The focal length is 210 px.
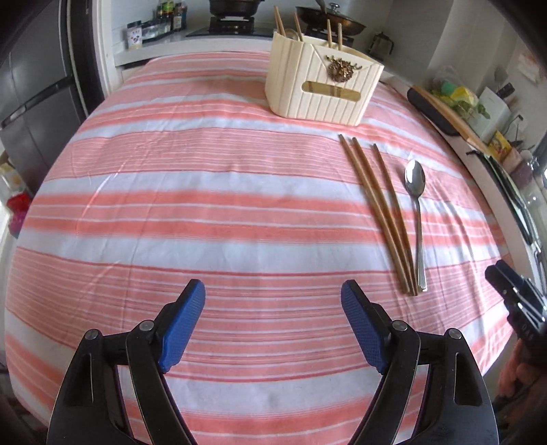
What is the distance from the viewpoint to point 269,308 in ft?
0.490

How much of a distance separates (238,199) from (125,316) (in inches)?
5.69

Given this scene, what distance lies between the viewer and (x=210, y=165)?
21.6 cm

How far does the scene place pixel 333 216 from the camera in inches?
8.02

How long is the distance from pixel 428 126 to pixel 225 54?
656mm

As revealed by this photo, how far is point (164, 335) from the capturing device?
2.56 inches

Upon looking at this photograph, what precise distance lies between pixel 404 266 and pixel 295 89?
264 mm

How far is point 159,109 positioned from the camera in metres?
0.266

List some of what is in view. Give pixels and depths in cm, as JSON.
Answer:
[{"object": "cream ribbed utensil holder", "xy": [323, 89], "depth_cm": 25.3}, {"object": "metal spoon", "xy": [416, 212], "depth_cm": 23.3}]

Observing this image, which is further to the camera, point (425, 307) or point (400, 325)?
point (425, 307)

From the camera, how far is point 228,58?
446 millimetres

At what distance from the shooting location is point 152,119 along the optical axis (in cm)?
24.9

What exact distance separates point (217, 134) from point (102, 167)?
0.518ft

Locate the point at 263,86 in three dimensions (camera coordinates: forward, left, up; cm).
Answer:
(34.8, 1.6, 27.5)

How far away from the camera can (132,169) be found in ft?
0.647

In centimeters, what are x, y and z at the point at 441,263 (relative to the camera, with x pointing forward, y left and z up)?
(19.7, -21.0, -4.5)

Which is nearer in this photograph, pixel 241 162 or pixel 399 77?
pixel 241 162
